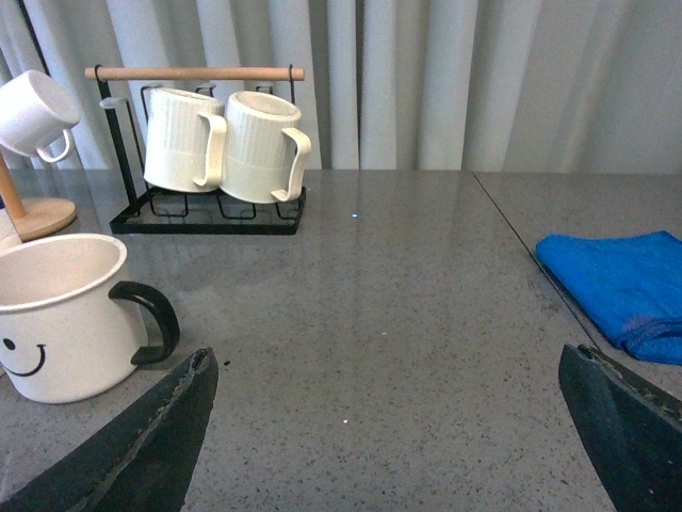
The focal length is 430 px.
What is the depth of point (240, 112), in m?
0.42
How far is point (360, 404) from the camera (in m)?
0.29
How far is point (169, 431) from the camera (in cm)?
7.7
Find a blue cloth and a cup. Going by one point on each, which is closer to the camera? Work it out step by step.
Blue cloth: pixel (623, 282), depth: about 38.8 cm
Cup: pixel (67, 314), depth: about 25.3 cm
Compare the depths: 25.3 < 38.8
Closer to the camera: cup
